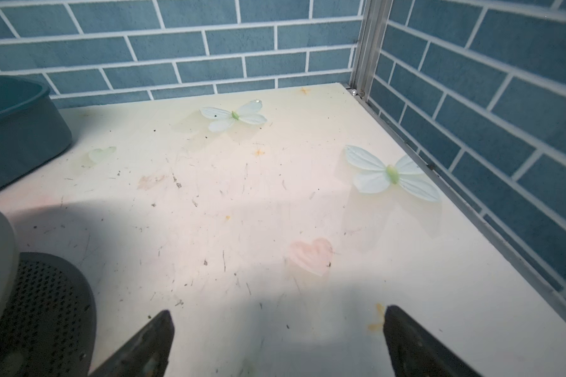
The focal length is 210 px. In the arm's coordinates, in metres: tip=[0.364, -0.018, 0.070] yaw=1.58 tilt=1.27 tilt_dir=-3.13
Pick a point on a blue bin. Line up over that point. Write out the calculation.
Blue bin: at (31, 127)
Going straight down, the gripper lands at: (277, 352)
Error right in the picture ≈ -0.272 m
Error up in the picture ≈ 0.196 m
Picture right, in the arm's axes = (cos(yaw), sin(yaw)) = (cos(1.58), sin(1.58)) = (-0.009, 1.000)
Picture up, in the arm's axes = (-sin(yaw), cos(yaw)) = (-1.000, -0.009)
Move = error right × picture right + error up × picture up = -0.272 × (-0.009, 1.000) + 0.196 × (-1.000, -0.009) = (-0.194, -0.274) m
Target = tip + move = (0.364, -0.018) + (-0.194, -0.274) = (0.170, -0.292) m
Distance to move = √((-0.194)² + (-0.274)²) = 0.336 m
Lined up to begin with (within 0.02 m)? 0.336 ≥ 0.02, so no
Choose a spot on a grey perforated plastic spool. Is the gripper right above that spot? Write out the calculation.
Grey perforated plastic spool: at (44, 335)
Going straight down, the gripper lands at: (277, 352)
Error right in the picture ≈ -0.156 m
Error up in the picture ≈ 0.011 m
Picture right, in the arm's axes = (cos(yaw), sin(yaw)) = (cos(1.58), sin(1.58)) = (-0.009, 1.000)
Picture up, in the arm's axes = (-sin(yaw), cos(yaw)) = (-1.000, -0.009)
Move = error right × picture right + error up × picture up = -0.156 × (-0.009, 1.000) + 0.011 × (-1.000, -0.009) = (-0.010, -0.156) m
Target = tip + move = (0.364, -0.018) + (-0.010, -0.156) = (0.354, -0.174) m
Distance to move = √((-0.010)² + (-0.156)²) = 0.156 m
Lined up (within 0.02 m)? 0.156 ≥ 0.02, so no
